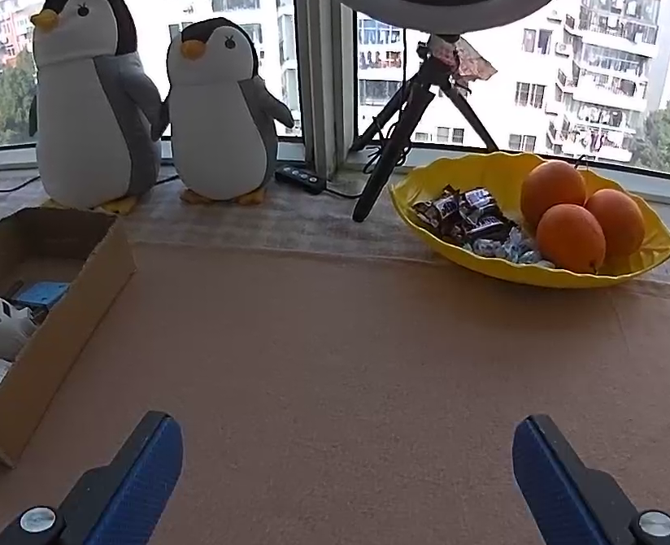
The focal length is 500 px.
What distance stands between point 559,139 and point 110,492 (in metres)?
0.672

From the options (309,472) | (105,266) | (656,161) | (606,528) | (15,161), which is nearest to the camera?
(606,528)

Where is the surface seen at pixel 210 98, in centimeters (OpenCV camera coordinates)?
(-13.5, -18.8, 50.8)

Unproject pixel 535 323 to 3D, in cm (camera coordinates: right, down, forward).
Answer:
(17.6, 4.4, 41.7)

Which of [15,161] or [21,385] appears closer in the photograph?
[21,385]

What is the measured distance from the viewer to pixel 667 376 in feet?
1.181

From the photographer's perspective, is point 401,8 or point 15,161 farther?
point 15,161

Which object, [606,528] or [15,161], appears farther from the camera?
[15,161]

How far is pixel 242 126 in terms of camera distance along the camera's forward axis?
1.727ft

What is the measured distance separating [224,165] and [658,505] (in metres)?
0.530

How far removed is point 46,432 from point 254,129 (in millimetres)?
371

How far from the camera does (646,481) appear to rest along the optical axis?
0.289m

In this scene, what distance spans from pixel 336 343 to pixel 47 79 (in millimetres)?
461

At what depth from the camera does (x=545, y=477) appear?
0.302ft

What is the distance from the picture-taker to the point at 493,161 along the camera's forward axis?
545 mm

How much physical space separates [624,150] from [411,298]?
41.4 centimetres

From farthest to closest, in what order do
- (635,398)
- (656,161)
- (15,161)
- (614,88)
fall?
(15,161), (656,161), (614,88), (635,398)

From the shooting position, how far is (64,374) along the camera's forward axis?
1.250ft

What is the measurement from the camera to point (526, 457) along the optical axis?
0.103 metres

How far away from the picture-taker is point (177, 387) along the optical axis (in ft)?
1.241

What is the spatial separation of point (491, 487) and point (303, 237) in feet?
1.038

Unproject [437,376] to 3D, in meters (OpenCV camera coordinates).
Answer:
(0.079, 0.081, 0.380)

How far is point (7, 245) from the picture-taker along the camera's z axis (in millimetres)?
478
